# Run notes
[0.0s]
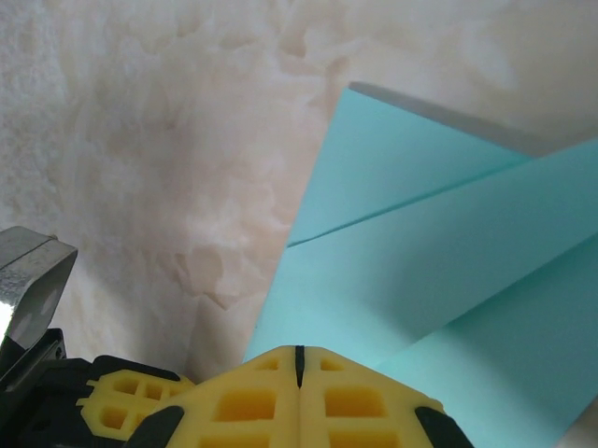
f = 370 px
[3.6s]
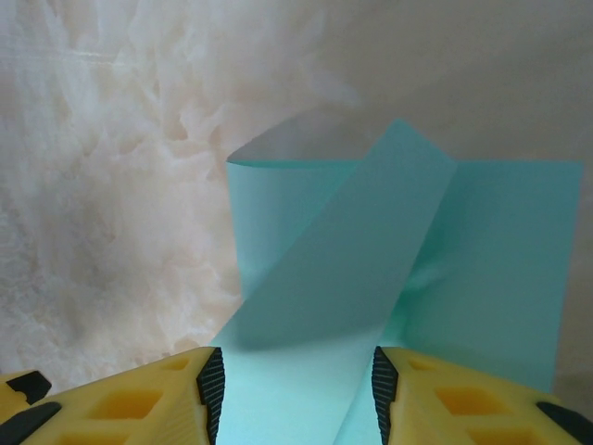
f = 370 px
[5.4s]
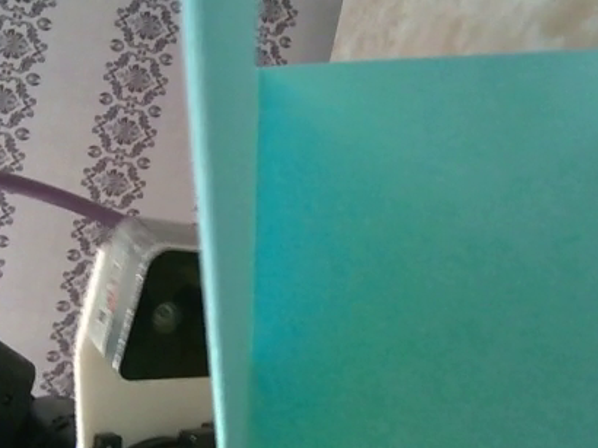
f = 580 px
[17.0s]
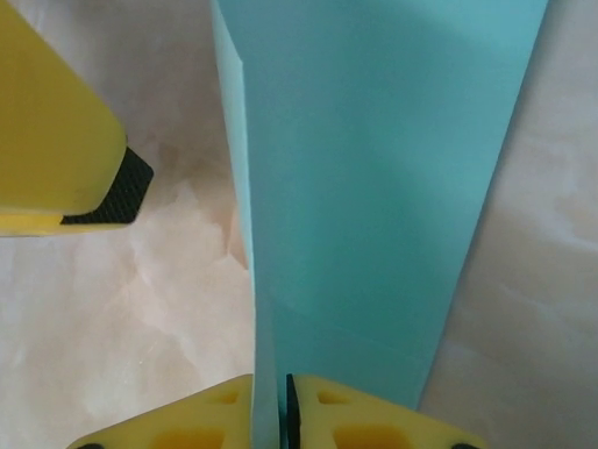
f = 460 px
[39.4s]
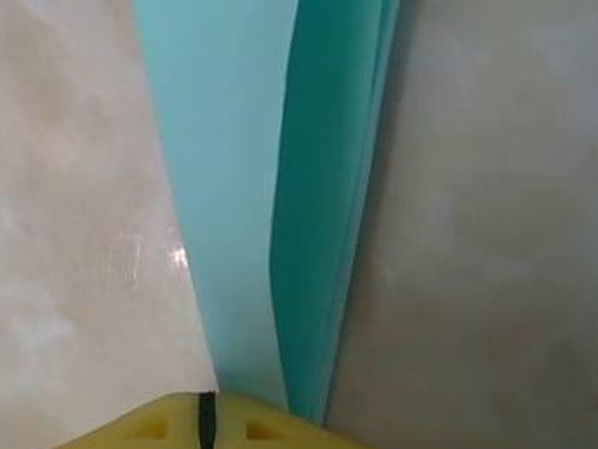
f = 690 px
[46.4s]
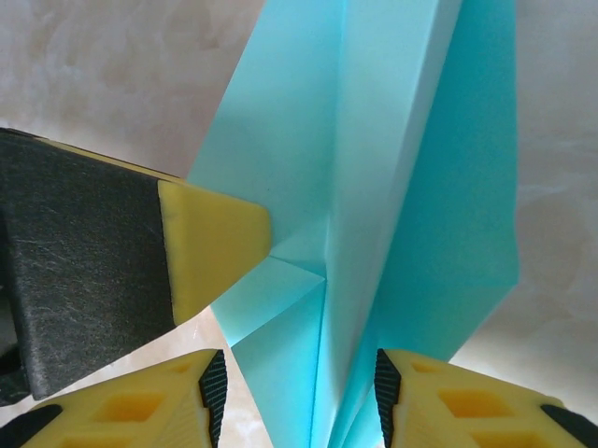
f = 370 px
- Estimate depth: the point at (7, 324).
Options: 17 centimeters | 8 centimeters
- 8 centimeters
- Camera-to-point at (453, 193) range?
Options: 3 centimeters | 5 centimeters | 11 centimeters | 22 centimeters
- 11 centimeters
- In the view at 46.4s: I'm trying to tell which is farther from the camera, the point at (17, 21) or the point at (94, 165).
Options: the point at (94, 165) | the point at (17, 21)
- the point at (17, 21)
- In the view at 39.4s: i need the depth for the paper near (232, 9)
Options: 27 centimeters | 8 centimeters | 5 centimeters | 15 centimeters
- 8 centimeters
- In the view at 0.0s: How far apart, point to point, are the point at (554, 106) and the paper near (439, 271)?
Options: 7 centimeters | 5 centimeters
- 5 centimeters
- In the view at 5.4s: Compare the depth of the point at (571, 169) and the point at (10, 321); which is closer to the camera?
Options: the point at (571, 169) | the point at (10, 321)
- the point at (571, 169)
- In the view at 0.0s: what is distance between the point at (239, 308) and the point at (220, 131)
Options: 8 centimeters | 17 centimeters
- 8 centimeters
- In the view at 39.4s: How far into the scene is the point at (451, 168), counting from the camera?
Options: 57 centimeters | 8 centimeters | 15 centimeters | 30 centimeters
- 8 centimeters
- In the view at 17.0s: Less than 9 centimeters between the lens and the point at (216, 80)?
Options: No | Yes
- No
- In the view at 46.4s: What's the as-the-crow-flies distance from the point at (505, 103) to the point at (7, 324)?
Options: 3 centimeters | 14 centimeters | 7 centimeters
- 14 centimeters
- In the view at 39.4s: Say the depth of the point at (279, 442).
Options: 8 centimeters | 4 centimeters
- 8 centimeters
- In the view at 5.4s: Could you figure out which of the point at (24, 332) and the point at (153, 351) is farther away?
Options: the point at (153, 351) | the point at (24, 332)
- the point at (24, 332)
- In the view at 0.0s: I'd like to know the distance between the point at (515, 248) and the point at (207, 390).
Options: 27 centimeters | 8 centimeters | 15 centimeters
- 8 centimeters
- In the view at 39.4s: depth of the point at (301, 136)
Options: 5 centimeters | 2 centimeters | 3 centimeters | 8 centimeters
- 8 centimeters
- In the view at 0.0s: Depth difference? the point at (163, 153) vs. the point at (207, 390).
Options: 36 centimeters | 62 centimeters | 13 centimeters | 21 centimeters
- 13 centimeters
